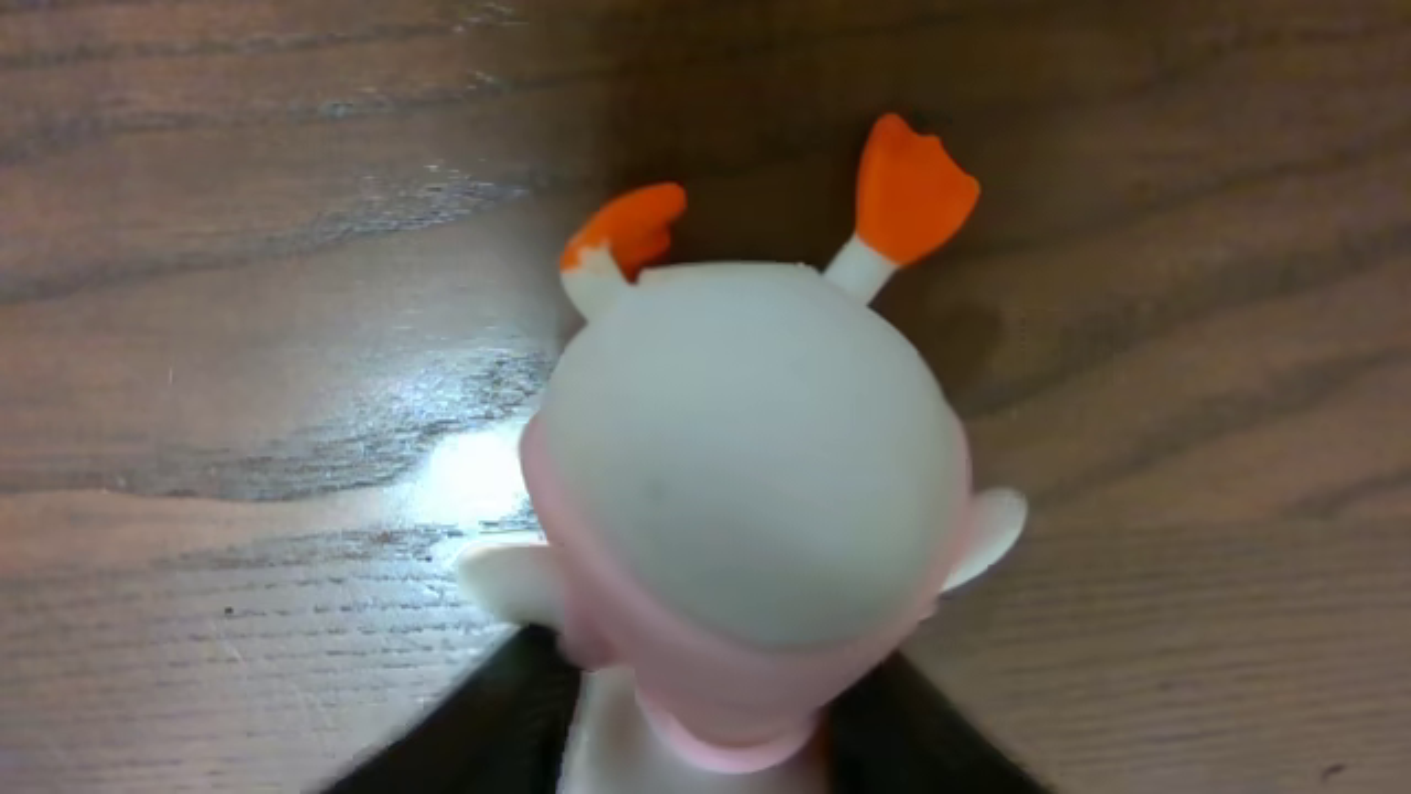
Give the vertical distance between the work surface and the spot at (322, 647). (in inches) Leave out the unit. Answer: 0.0
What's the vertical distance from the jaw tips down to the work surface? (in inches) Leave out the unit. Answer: 1.1
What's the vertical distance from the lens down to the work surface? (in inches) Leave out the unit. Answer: 3.9
